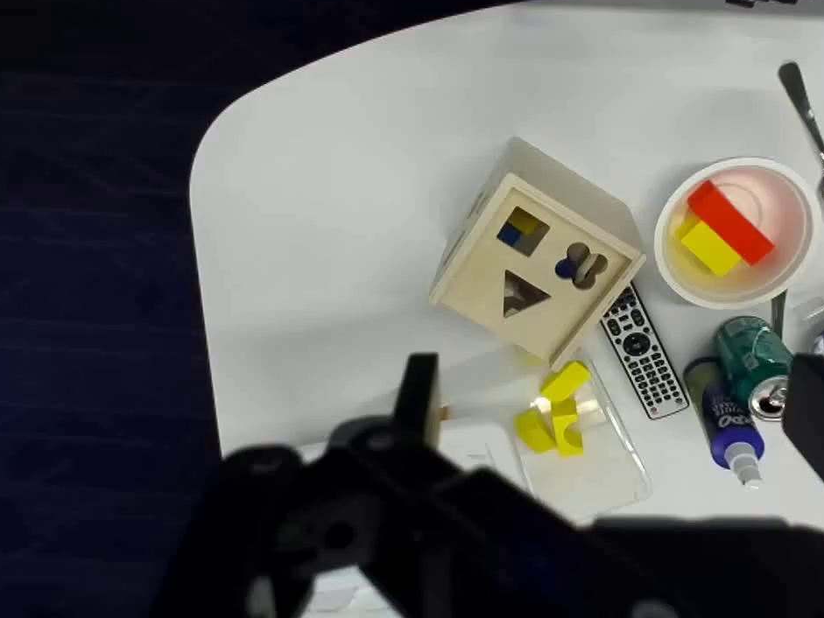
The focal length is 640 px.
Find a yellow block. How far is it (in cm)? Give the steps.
Position in the image: (530, 426)
Endpoints: (522, 412), (543, 452)
Span in the image = sqrt((543 - 522)**2 + (452 - 412)**2) = 45 px
Real span ~ 5.7 cm
Depth = focal length * real span / span in the image = 640 * 5.7 / 45 = 81.1 cm
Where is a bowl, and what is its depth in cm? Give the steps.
Position in the image: (763, 187)
Endpoints: (677, 293), (796, 174)
Span in the image = sqrt((796 - 677)**2 + (293 - 174)**2) = 168 px
Real span ~ 16.1 cm
Depth = focal length * real span / span in the image = 640 * 16.1 / 168 = 61.3 cm
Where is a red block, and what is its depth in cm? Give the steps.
Position in the image: (708, 203)
Endpoints: (695, 190), (762, 257)
Span in the image = sqrt((762 - 695)**2 + (257 - 190)**2) = 95 px
Real span ~ 9.5 cm
Depth = focal length * real span / span in the image = 640 * 9.5 / 95 = 64.0 cm
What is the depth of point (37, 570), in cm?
213.3
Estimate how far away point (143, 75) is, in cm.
140.4
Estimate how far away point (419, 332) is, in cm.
74.8
